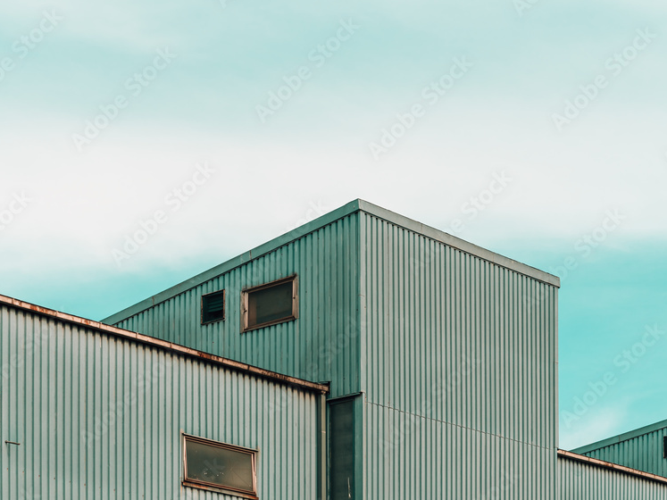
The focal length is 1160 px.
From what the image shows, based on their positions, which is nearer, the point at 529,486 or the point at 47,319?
the point at 47,319

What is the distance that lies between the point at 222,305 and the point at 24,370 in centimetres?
969

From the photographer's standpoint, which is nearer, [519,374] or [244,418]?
[244,418]

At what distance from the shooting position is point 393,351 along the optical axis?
94.9ft

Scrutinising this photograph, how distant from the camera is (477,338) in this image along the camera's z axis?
3102 centimetres

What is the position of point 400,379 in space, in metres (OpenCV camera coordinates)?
(1.67, 3.24, 28.94)

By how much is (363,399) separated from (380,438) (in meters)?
1.05

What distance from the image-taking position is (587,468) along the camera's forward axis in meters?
33.9

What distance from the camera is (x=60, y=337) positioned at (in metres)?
23.8

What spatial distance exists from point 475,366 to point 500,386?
42.6 inches

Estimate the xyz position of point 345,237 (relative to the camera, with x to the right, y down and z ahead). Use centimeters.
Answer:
(29, -32, 2909)

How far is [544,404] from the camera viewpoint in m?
32.4

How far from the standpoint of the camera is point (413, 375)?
29.3m

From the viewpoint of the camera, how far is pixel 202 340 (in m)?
32.7

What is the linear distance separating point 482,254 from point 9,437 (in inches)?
561

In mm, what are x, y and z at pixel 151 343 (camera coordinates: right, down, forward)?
(-3959, 2029, 25390)

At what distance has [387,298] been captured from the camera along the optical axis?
95.5ft

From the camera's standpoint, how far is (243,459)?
26569 mm

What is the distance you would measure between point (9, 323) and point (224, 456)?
600 centimetres

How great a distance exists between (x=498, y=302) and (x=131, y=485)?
12.0 m

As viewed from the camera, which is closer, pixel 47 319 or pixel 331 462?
pixel 47 319
